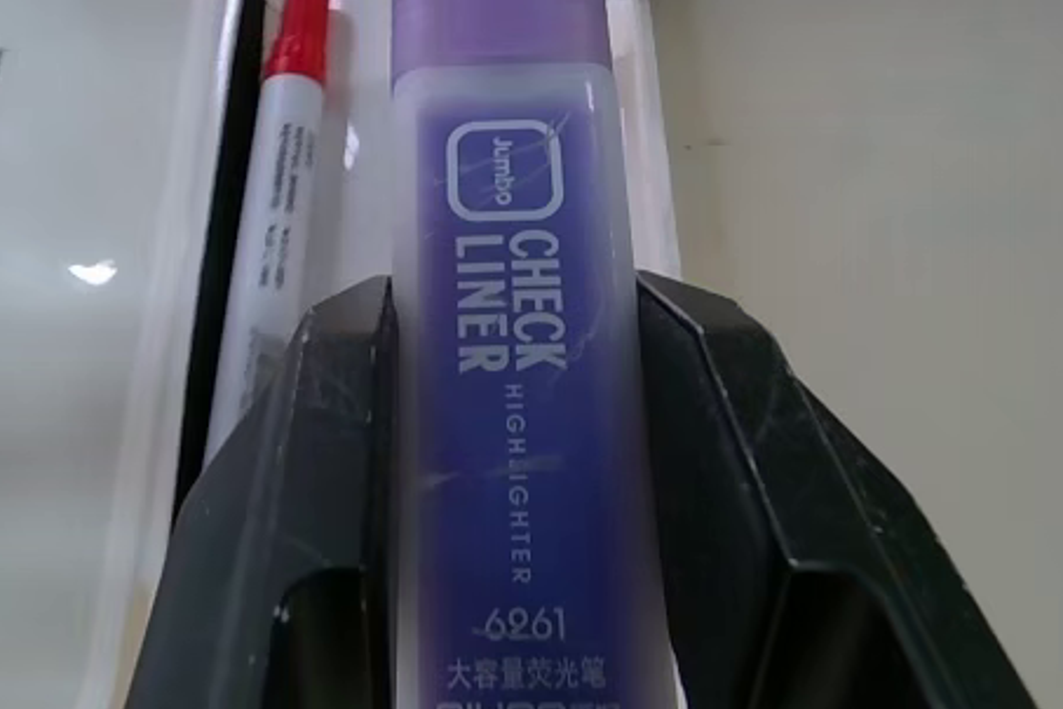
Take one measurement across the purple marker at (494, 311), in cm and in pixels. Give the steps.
True size ≈ 2.2 cm
Edge pixels: (399, 312), (633, 311)
Size in pixels = √((633 − 399)² + (312 − 311)²) = 234 px
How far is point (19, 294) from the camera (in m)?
0.169
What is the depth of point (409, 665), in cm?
7.8
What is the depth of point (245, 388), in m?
0.170
